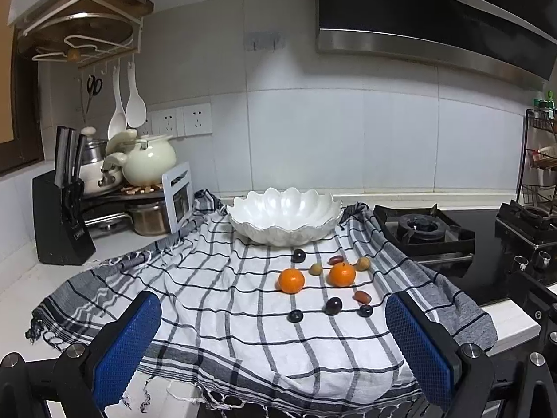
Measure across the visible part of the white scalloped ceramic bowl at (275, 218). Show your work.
Real size ≈ 27.0 cm
Edges: (230, 218), (340, 216)
Size in pixels = √((340 - 230)² + (218 - 216)²) = 110 px
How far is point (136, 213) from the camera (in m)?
0.67
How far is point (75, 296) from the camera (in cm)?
42.7
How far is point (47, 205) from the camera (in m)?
0.48
